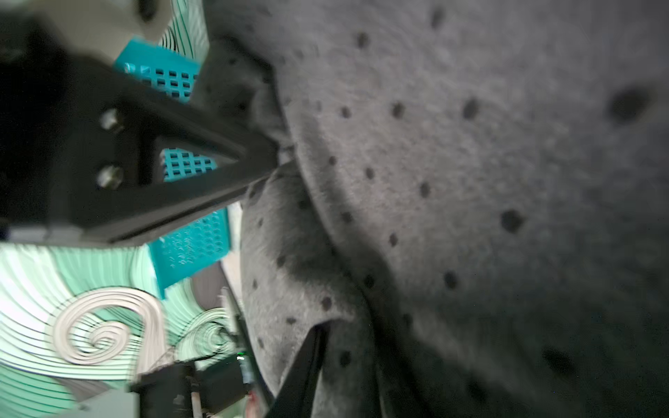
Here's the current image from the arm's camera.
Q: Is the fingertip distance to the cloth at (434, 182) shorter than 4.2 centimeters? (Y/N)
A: N
